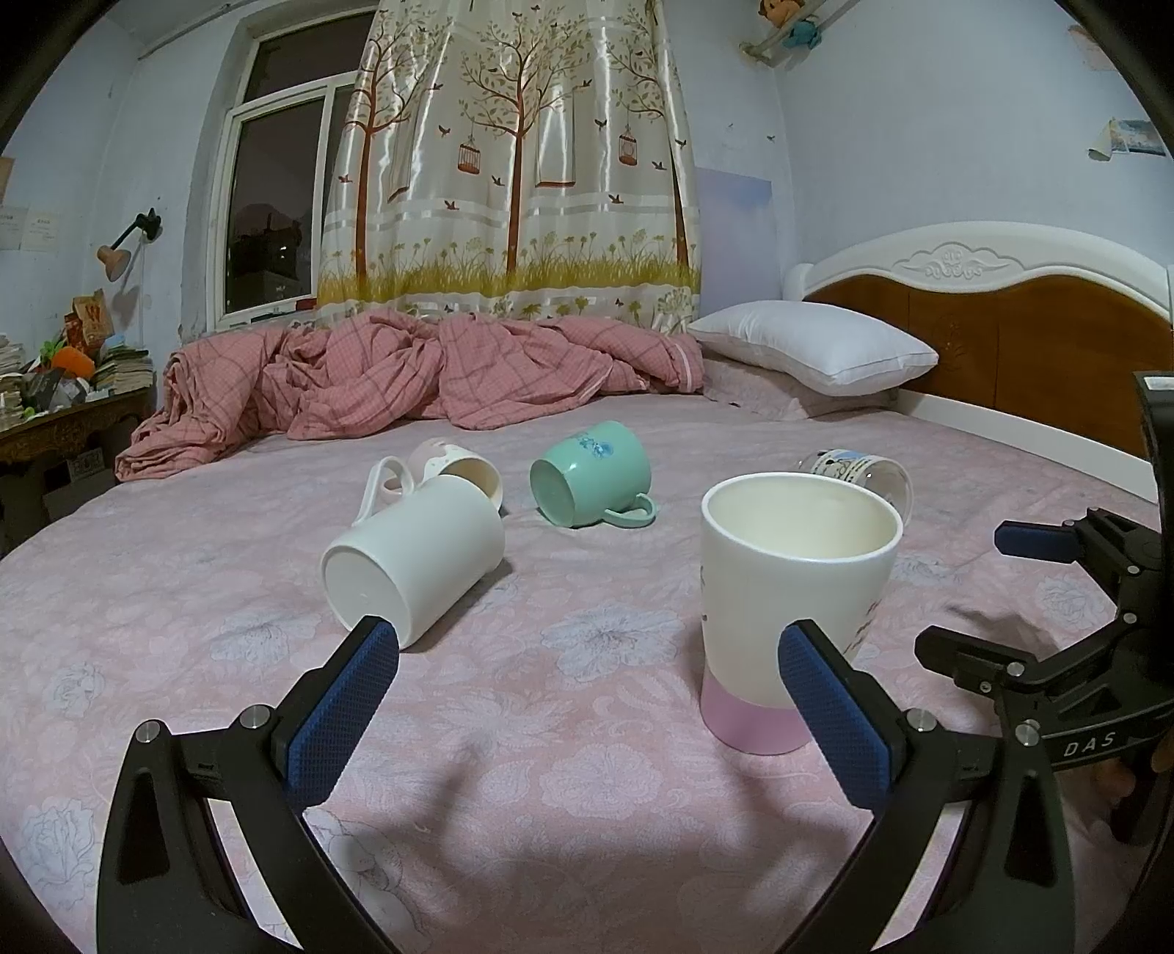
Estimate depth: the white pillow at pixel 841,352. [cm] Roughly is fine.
79 centimetres or so.
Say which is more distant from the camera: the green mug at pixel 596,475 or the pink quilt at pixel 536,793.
The green mug, it's more distant.
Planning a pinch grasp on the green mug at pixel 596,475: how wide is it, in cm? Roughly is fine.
Just about 12 centimetres.
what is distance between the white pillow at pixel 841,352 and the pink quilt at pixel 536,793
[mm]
That's roughly 944 millimetres.
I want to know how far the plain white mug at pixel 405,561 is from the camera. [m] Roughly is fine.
That's 0.23 metres.
